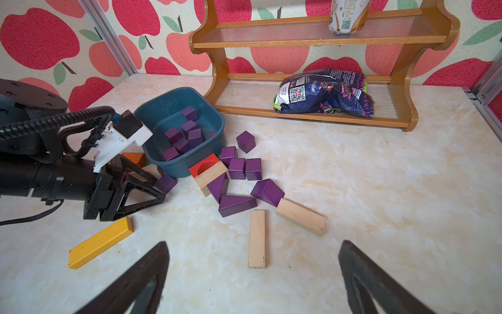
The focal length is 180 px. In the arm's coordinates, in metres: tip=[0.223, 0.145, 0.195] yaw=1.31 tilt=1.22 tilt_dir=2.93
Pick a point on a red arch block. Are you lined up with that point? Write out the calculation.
Red arch block: at (207, 166)
Spot straight below the gripper: (272, 297)
Error right in the picture ≈ -0.116 m
Error up in the picture ≈ 0.196 m
Picture right, in the arm's axes = (cos(yaw), sin(yaw)) = (cos(1.31), sin(1.31)) = (0.258, 0.966)
Picture up, in the arm's axes = (-sin(yaw), cos(yaw)) = (-0.966, 0.258)
Move = error right × picture right + error up × picture up = -0.116 × (0.258, 0.966) + 0.196 × (-0.966, 0.258) = (-0.219, -0.061) m
New position = tip + move = (0.223, 0.145) + (-0.219, -0.061) = (0.004, 0.084) m
Distance to move = √((-0.219)² + (-0.061)²) = 0.227 m
Lined up (within 0.02 m)? 0.227 ≥ 0.02, so no
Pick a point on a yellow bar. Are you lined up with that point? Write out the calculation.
Yellow bar: at (100, 242)
Spot straight below the gripper: (272, 297)
Error right in the picture ≈ -0.276 m
Error up in the picture ≈ 0.068 m
Picture right, in the arm's axes = (cos(yaw), sin(yaw)) = (cos(1.31), sin(1.31)) = (0.258, 0.966)
Picture up, in the arm's axes = (-sin(yaw), cos(yaw)) = (-0.966, 0.258)
Move = error right × picture right + error up × picture up = -0.276 × (0.258, 0.966) + 0.068 × (-0.966, 0.258) = (-0.137, -0.249) m
New position = tip + move = (0.223, 0.145) + (-0.137, -0.249) = (0.086, -0.104) m
Distance to move = √((-0.137)² + (-0.249)²) = 0.284 m
Lined up (within 0.02 m)? 0.284 ≥ 0.02, so no
